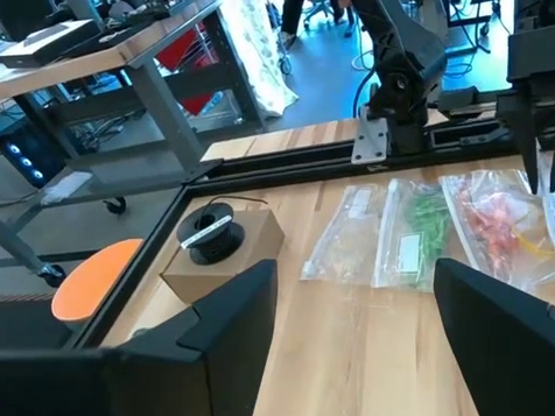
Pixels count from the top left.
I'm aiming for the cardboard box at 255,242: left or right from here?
Left for the cardboard box at 255,242.

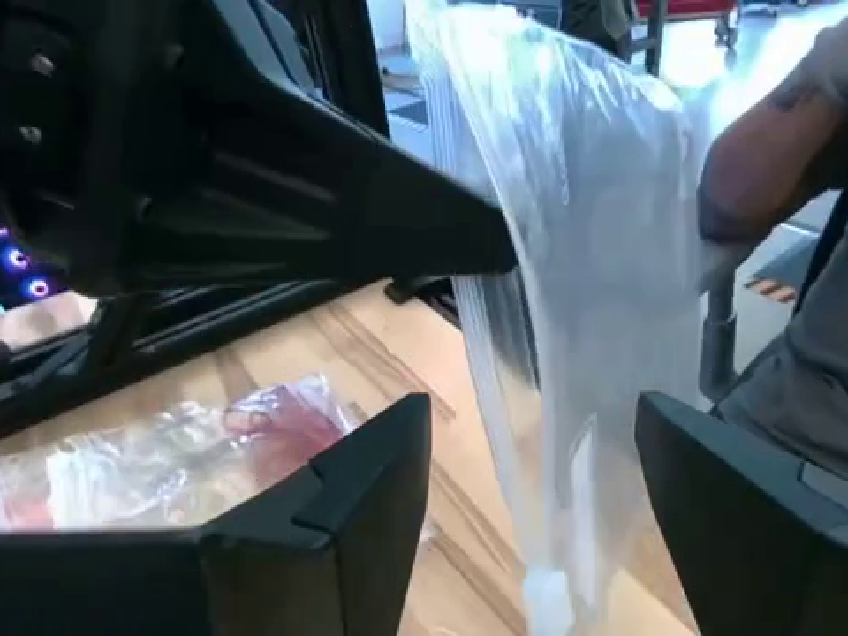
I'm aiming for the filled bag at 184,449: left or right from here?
Left for the filled bag at 184,449.

